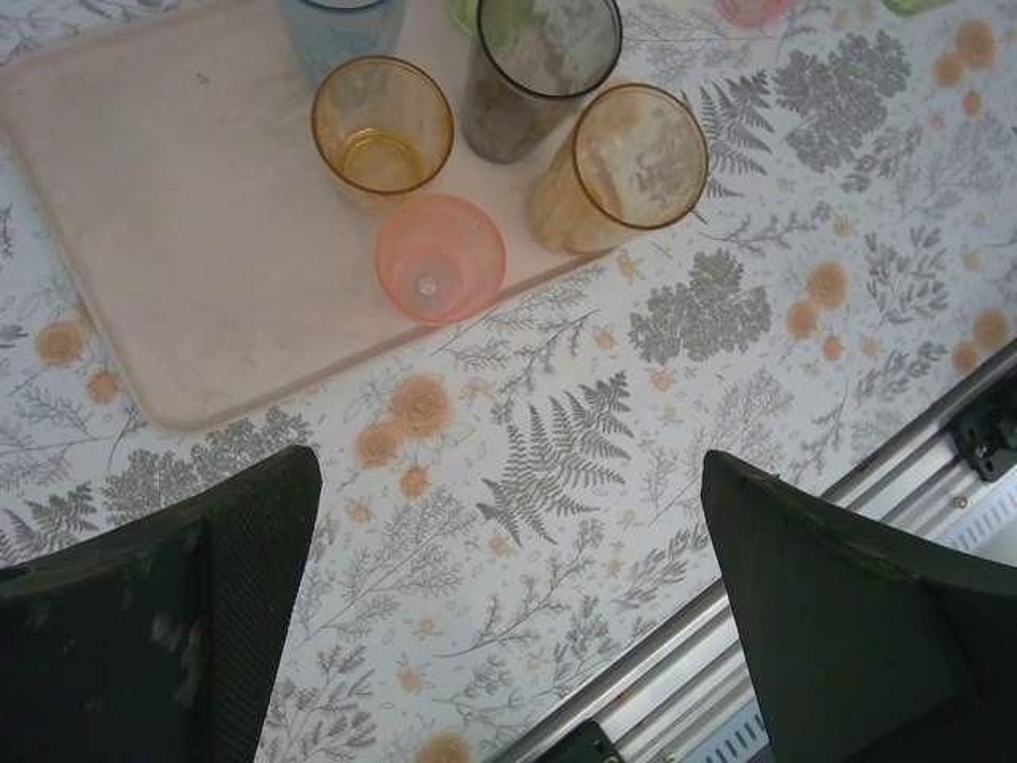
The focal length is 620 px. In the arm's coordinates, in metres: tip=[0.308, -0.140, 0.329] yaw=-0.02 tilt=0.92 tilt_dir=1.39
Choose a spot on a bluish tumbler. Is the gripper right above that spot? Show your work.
Bluish tumbler: at (334, 32)
Spot straight below the gripper: (423, 424)
Offset right in the image ≈ -0.058 m
Offset up in the image ≈ 0.216 m
Image right, in the arm's axes = (cos(yaw), sin(yaw)) = (cos(-0.02), sin(-0.02)) = (1.000, -0.020)
Image up, in the arm's axes = (-sin(yaw), cos(yaw)) = (0.020, 1.000)
Move = offset right · image right + offset up · image up = -0.058 · (1.000, -0.020) + 0.216 · (0.020, 1.000) = (-0.054, 0.217) m
Target = tip + move = (0.308, -0.140) + (-0.054, 0.217) = (0.254, 0.077) m
Length of the move = √((-0.054)² + 0.217²) = 0.224 m
Lined up (within 0.02 m)? 0.224 ≥ 0.02, so no
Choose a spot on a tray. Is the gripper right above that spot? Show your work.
Tray: at (220, 258)
Spot straight below the gripper: (423, 424)
Offset right in the image ≈ -0.142 m
Offset up in the image ≈ 0.116 m
Image right, in the arm's axes = (cos(yaw), sin(yaw)) = (cos(-0.02), sin(-0.02)) = (1.000, -0.020)
Image up, in the arm's axes = (-sin(yaw), cos(yaw)) = (0.020, 1.000)
Move = offset right · image right + offset up · image up = -0.142 · (1.000, -0.020) + 0.116 · (0.020, 1.000) = (-0.140, 0.119) m
Target = tip + move = (0.308, -0.140) + (-0.140, 0.119) = (0.168, -0.021) m
Length of the move = √((-0.140)² + 0.119²) = 0.184 m
Lined up (within 0.02 m)? 0.184 ≥ 0.02, so no
